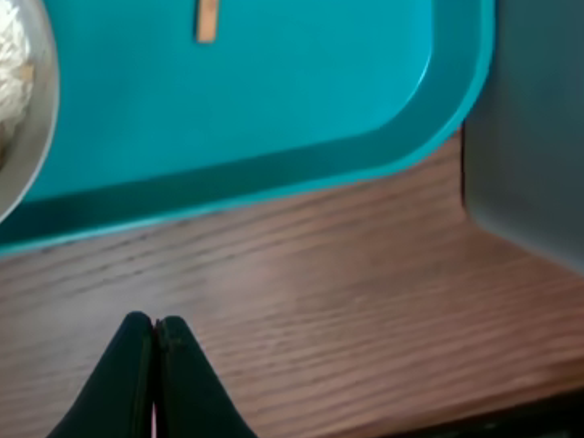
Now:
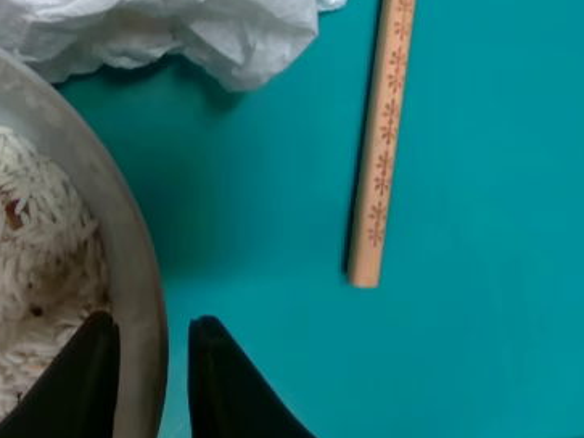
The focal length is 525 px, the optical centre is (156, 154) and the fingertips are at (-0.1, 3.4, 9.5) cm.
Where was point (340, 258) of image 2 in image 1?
[190, 23]
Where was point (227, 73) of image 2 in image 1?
out of view
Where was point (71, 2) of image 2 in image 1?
out of view
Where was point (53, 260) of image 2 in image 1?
out of view
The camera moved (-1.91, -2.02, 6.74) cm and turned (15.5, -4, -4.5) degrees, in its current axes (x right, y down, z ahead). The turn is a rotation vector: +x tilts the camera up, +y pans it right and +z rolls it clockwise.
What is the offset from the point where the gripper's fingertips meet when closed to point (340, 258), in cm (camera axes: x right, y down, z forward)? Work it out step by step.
Same point in image 1: (190, 23)
Lens distortion: small
With the camera's turn undone = (190, 23) rotated by (-15.5, 4, 4.5) degrees = (230, 172)
Disparity in x = 230 - 340 = -110 px
Pixels from centre = 230 - 156 = 74 px
Depth = (focal length * move right - pixels from centre * move ahead) / disparity = (525 * (-1.91) - 74 * 6.74) / (-110) = (-1002.75 - 498.76) / (-110) = -1501.51 / (-110) = 13.7 cm
Right of the camera = (x - centre x) * depth / focal length = (340 - 156) * 13.7 / 525 = 4.8 cm
Down from the camera = (y - centre y) * depth / focal length = (258 - 154) * 13.7 / 525 = 2.7 cm
From the fingertips = (right, down, depth) - fingertips = (4.8, 2.7, 13.7) - (-0.1, 3.4, 9.5) = (4.9, -0.7, 4.2) cm
Between the fingers? no
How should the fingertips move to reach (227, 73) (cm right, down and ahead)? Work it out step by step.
Same point in image 1: out of view, so can't triangulate
Depth ~ 11.1 cm
Right of the camera = (x - centre x) * depth / focal length = (227 - 156) * 11.1 / 525 = 1.5 cm
Down from the camera = (y - centre y) * depth / focal length = (73 - 154) * 11.1 / 525 = -1.7 cm
From the fingertips = (right, down, depth) - fingertips = (1.5, -1.7, 11.1) - (-0.1, 3.4, 9.5) = (1.6, -5.1, 1.6) cm
Between the fingers? no
